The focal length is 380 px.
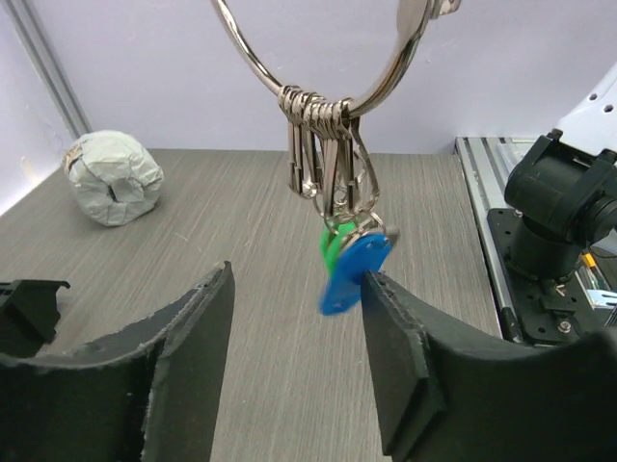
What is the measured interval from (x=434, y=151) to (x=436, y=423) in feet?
2.183

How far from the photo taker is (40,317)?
15.07 inches

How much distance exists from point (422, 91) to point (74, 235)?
56.9 cm

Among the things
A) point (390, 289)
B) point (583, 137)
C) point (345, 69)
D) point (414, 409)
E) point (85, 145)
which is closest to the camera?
point (414, 409)

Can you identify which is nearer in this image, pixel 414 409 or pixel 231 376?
pixel 414 409

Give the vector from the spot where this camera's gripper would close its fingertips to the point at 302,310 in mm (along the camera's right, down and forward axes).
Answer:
(-4, 64, 254)

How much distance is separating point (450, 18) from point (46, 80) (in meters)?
0.693

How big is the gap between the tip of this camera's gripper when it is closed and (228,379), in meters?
0.242

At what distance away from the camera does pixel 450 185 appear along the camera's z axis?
1.825ft

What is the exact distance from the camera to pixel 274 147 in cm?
70.5

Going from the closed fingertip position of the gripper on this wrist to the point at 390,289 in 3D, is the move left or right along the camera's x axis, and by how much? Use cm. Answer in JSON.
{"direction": "right", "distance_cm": 2.9}

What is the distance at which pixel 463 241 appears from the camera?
0.465 meters

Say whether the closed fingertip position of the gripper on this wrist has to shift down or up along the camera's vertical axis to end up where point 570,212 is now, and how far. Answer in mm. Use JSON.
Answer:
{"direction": "up", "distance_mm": 36}

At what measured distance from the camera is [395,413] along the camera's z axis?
0.099 metres

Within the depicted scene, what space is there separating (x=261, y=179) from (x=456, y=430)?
56.2 centimetres

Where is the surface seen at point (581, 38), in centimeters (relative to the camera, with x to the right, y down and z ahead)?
(39.1, -27.9, 53.7)

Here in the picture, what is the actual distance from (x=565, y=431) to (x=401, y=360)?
5.2cm

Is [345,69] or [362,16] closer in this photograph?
[362,16]

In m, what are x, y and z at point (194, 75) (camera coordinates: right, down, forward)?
(-0.196, -0.269, 0.641)

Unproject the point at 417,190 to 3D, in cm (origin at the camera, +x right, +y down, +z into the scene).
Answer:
(15.9, -6.3, 55.4)

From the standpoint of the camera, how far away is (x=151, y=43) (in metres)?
0.620

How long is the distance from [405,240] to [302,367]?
21.1 centimetres

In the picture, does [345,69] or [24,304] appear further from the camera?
[345,69]

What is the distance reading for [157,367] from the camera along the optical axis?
68mm

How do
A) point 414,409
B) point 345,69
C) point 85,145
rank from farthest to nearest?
1. point 345,69
2. point 85,145
3. point 414,409

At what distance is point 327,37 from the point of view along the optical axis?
568mm

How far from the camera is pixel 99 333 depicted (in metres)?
0.399
